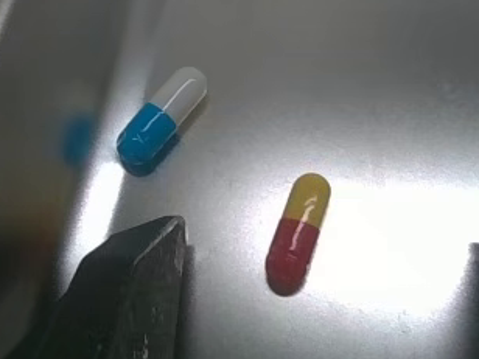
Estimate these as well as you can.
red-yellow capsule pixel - (297, 230)
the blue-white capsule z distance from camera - 5 inches
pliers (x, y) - Not in the image
